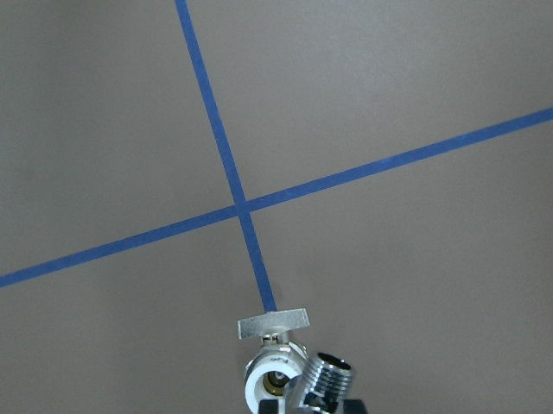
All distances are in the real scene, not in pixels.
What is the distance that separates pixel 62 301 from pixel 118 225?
0.08 meters

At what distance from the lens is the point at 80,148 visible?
36.1 centimetres

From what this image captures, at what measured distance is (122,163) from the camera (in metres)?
0.35

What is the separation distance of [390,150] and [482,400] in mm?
206

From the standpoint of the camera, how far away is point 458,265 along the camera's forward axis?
12.44 inches

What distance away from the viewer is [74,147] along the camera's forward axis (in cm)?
36.2

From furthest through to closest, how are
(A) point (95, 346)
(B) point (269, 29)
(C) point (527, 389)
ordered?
(B) point (269, 29)
(A) point (95, 346)
(C) point (527, 389)

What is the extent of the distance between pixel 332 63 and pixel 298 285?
19.4cm

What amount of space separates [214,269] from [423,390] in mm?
189

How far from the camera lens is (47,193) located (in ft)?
1.17

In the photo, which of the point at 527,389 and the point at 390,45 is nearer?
the point at 527,389

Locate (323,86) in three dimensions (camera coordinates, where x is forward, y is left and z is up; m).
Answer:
(0.348, -0.041, 0.104)

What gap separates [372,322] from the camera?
316mm

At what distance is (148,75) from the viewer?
365mm

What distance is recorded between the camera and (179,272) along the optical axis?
0.34m

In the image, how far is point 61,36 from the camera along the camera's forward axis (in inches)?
14.94

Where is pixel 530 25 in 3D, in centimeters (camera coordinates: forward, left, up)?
(33.8, -21.7, 15.4)

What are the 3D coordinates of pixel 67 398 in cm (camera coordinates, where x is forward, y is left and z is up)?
(32.9, 17.3, -16.1)

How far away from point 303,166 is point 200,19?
170mm

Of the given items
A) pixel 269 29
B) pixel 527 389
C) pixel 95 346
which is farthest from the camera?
pixel 269 29

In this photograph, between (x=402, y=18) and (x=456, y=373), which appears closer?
(x=456, y=373)

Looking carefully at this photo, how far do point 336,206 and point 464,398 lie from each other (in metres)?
0.18

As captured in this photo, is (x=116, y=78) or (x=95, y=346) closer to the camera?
(x=95, y=346)
